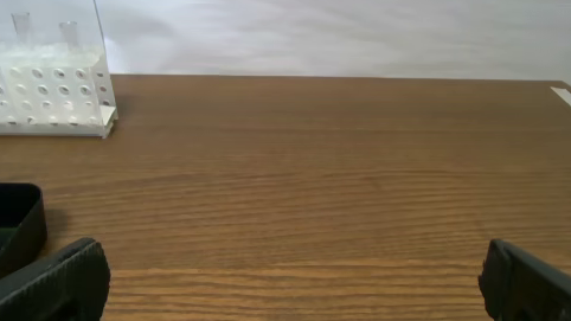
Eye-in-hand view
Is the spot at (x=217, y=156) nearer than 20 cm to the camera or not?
no
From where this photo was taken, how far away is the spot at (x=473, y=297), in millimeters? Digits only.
293
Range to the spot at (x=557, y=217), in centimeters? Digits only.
37.4
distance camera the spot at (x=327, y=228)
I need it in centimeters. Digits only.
34.9
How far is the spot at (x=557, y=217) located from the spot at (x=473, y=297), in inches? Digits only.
6.2
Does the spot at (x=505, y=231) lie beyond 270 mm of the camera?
yes
